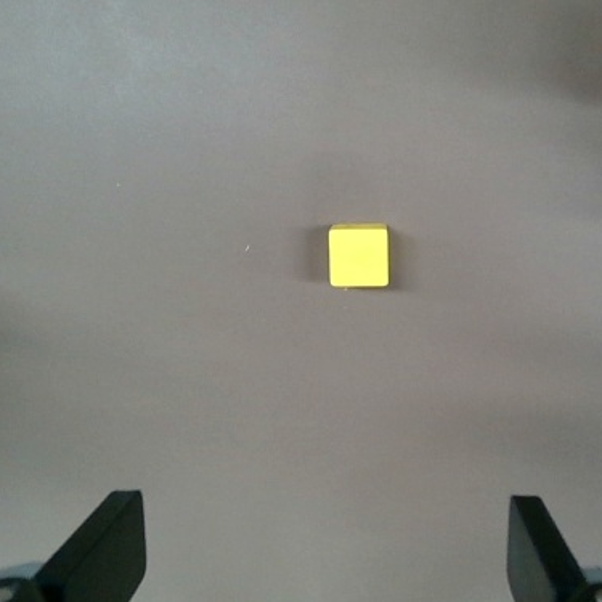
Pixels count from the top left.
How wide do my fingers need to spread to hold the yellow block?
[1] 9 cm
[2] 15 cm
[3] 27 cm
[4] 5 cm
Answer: [4]
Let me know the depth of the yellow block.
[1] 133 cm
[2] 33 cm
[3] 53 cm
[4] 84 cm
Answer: [3]
